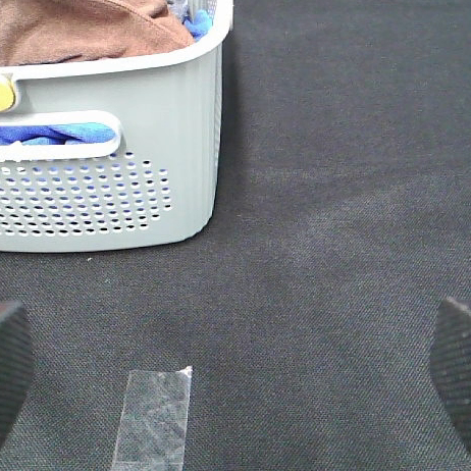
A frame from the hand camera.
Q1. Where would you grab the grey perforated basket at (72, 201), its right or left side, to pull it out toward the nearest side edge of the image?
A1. left

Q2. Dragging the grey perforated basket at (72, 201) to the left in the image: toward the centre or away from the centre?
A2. away from the centre

